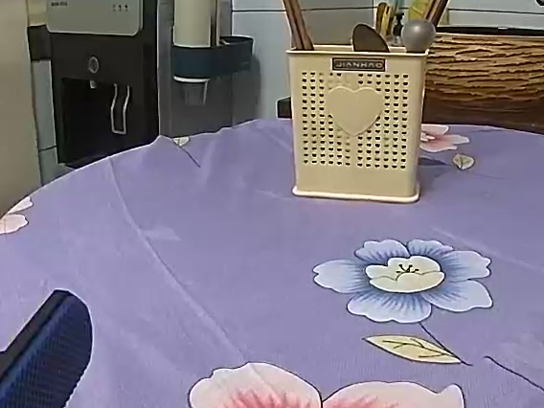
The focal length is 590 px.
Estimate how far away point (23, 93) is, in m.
1.19
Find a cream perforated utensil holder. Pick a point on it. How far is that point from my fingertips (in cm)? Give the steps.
Where the fingertips would meet: pixel (333, 285), depth ≈ 12.9 cm
Cream perforated utensil holder: pixel (358, 104), depth ≈ 58.6 cm
Ahead = object depth - fingertip depth = 58.6 - 12.9 = 45.7 cm
Right of the fingertips ≈ 2.9 cm
Down from the fingertips ≈ -5.5 cm
Straight-line distance = sqrt(ahead^2 + right^2 + down^2) = sqrt(45.7^2 + 2.9^2 + (-5.5)^2) = 46.1 cm
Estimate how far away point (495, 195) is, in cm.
60.8
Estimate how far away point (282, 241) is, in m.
0.50
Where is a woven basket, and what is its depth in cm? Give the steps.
Location: (481, 66)
Opposite edges: (504, 106), (506, 27)
Size in pixels = sqrt((506 - 504)^2 + (106 - 27)^2) = 79 px
True size ≈ 14.2 cm
Distance = focal length * true size / size in pixels = 590 * 14.2 / 79 = 106.1 cm
